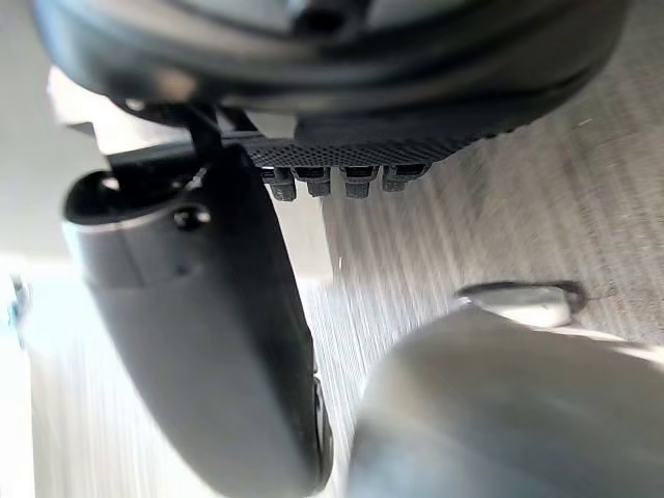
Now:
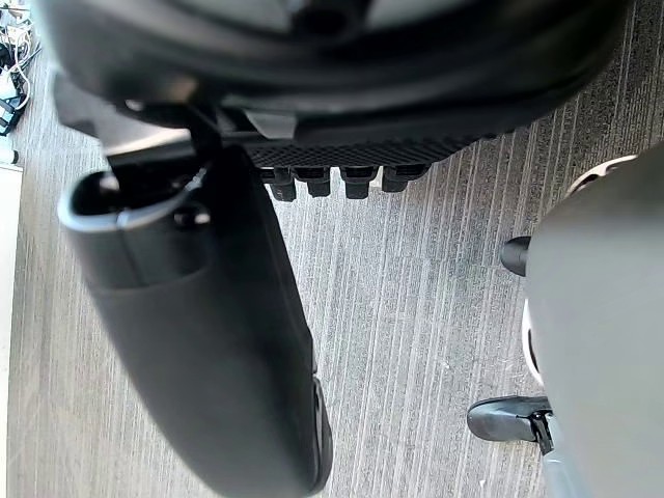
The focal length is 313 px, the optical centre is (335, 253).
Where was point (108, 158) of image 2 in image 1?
on the gripper
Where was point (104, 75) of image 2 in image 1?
on the gripper
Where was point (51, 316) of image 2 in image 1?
[74, 485]
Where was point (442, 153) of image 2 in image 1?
on the gripper
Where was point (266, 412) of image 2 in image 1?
on the gripper
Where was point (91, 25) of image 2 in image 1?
on the gripper
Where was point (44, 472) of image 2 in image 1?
out of view
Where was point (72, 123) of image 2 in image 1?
on the gripper
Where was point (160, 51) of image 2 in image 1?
on the gripper
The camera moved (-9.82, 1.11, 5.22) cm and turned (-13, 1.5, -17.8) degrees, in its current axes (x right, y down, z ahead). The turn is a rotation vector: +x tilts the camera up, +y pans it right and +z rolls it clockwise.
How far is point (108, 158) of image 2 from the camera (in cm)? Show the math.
Same point in image 1: it moves with the camera, so can't triangulate
Depth by eye ≈ 5.2 cm
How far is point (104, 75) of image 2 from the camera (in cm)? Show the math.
Same point in image 1: it moves with the camera, so can't triangulate
Depth by eye ≈ 4.6 cm
